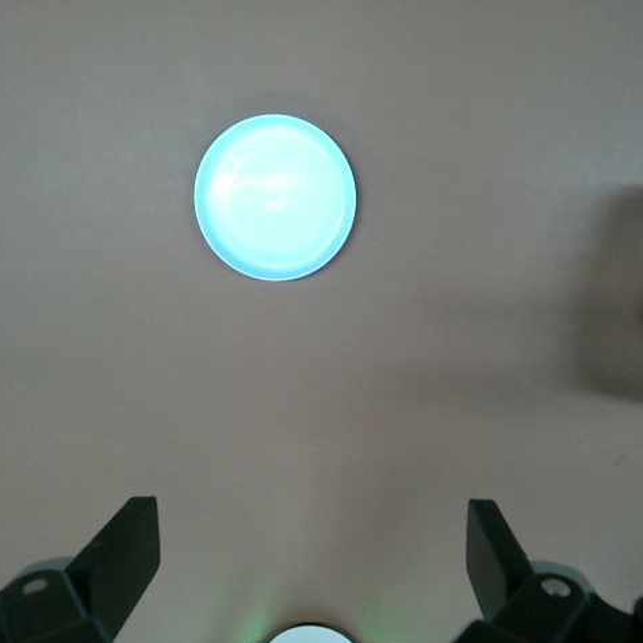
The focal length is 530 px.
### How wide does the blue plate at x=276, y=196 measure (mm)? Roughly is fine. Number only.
186

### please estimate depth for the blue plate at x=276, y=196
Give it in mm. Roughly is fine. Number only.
604

